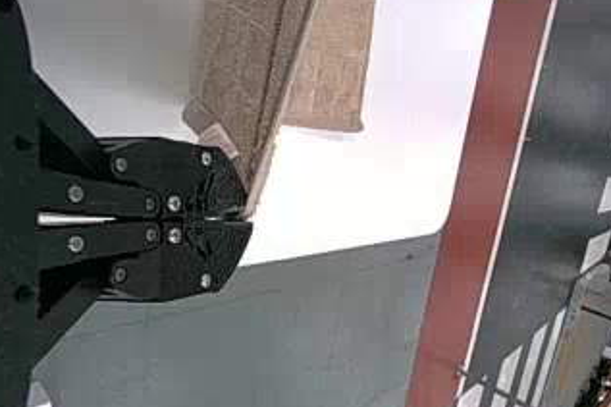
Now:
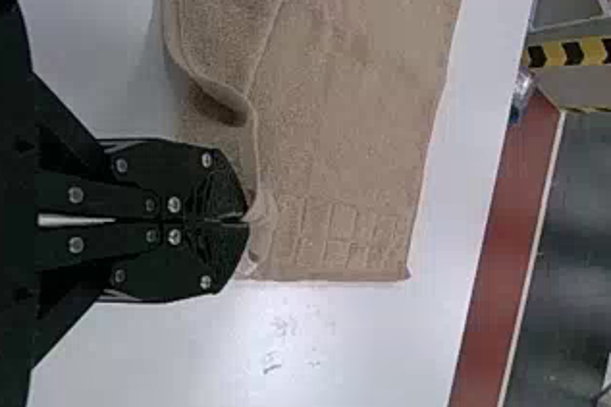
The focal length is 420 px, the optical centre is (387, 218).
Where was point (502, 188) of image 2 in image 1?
[492, 68]
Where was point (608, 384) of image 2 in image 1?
[585, 269]
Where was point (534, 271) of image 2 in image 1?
[522, 157]
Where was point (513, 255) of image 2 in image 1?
[502, 140]
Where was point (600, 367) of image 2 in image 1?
[579, 253]
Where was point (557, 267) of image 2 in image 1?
[543, 158]
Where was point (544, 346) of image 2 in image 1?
[528, 231]
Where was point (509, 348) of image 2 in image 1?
[496, 231]
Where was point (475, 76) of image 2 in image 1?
out of view
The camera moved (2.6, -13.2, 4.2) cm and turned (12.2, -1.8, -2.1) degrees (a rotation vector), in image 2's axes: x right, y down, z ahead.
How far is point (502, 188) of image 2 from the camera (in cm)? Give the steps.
Match in image 1: (492, 68)
Lens distortion: small
Without the rotation = (492, 68) rotated by (-12.2, 1.8, 2.1) degrees = (504, 166)
Disparity in y = 166 - 188 = -22 px
Pixels from centre = 166 - 218 = -52 px
Depth = (focal length * move down - pixels from centre * move ahead) / disparity = (420 * (-13.2) - (-52) * 4.2) / (-22) = (-5544 - (-218.4)) / (-22) = -5325.6 / (-22) = 242.1 cm
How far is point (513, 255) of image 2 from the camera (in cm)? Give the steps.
Match in image 1: (502, 140)
Lens distortion: small
Without the rotation = (502, 140) rotated by (-12.2, 1.8, 2.1) degrees = (516, 234)
Disparity in y = 234 - 255 = -21 px
Pixels from centre = 234 - 218 = 16 px
Depth = (focal length * move down - pixels from centre * move ahead) / disparity = (420 * (-13.2) - 16 * 4.2) / (-21) = (-5544 - 67.2) / (-21) = -5611.2 / (-21) = 267.2 cm
